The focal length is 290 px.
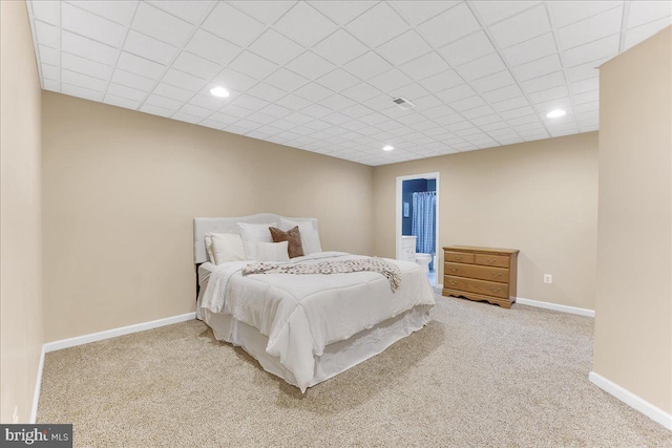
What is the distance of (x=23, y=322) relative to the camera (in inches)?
59.9

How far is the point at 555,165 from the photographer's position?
13.1 feet

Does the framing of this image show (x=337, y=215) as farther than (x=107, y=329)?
Yes

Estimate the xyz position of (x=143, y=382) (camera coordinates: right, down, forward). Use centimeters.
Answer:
(-142, 117, 215)

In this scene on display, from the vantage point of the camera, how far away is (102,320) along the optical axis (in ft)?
9.59

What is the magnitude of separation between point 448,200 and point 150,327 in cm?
470

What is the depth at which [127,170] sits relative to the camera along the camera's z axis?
10.1 ft

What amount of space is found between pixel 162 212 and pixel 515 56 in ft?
11.9

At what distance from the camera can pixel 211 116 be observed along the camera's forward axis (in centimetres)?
330

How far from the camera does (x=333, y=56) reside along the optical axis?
2.06 metres

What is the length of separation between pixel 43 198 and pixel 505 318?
503 centimetres

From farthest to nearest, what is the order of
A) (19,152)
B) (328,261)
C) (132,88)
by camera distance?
1. (328,261)
2. (132,88)
3. (19,152)

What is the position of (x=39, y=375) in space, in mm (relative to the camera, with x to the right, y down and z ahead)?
(-2173, 1108, 2133)

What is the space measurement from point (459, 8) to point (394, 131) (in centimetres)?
218

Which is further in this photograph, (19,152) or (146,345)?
(146,345)

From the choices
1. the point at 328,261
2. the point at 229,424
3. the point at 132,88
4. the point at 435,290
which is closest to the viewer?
the point at 229,424

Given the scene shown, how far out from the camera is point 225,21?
5.61 feet

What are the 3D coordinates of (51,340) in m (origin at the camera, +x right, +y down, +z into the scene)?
(-2.59, 1.06, 2.65)

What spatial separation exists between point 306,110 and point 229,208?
1698 mm

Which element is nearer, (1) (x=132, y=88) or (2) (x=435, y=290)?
(1) (x=132, y=88)

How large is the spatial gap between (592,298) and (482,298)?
1.27 metres

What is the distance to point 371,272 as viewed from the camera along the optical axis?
284cm

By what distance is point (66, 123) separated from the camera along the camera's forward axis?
2717 mm
